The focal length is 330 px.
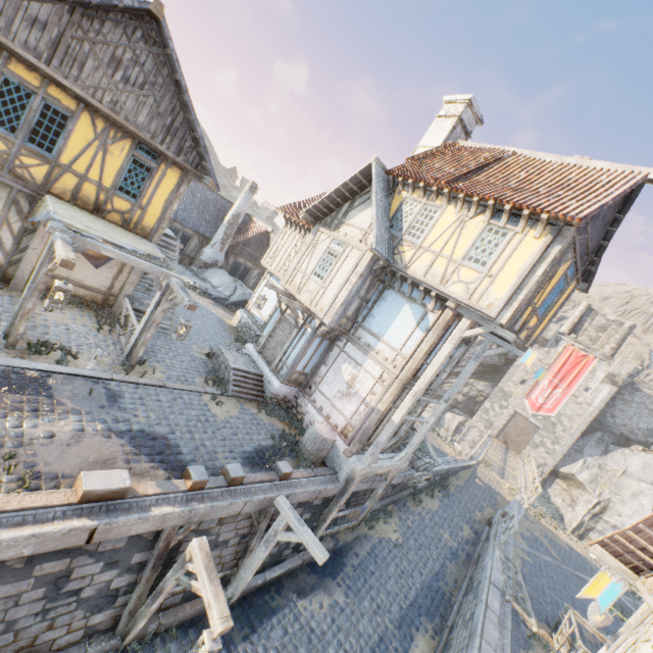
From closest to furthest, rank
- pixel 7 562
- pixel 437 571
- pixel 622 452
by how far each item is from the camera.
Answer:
1. pixel 7 562
2. pixel 437 571
3. pixel 622 452

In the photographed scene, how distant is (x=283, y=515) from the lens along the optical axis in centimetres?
811

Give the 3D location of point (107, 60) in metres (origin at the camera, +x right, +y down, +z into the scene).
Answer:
(-5.84, -7.10, 8.72)

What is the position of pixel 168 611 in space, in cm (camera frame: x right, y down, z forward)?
(-363, 656, 752)

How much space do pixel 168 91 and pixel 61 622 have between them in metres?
13.0

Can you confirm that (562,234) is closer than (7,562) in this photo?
No

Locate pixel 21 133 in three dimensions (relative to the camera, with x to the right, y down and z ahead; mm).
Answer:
(-8024, -5094, 8602)

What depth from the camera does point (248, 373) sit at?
1270cm

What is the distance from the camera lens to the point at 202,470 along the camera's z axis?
23.7 ft

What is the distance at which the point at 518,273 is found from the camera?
887 cm

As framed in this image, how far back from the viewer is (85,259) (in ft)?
35.6

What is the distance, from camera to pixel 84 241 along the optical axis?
7.96 metres

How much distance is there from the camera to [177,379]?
10695 mm

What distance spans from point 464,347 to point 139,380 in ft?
36.1

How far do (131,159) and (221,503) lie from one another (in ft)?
34.0

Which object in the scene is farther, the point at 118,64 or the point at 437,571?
the point at 437,571

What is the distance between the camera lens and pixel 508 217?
9.34 m

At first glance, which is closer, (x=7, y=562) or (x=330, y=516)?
(x=7, y=562)

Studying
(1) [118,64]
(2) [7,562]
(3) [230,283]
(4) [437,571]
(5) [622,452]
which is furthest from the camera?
(5) [622,452]

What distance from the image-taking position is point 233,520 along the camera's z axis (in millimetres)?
8023

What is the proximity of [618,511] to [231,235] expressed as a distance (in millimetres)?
42851

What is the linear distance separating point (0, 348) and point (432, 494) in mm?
18303

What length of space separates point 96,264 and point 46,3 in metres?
6.50
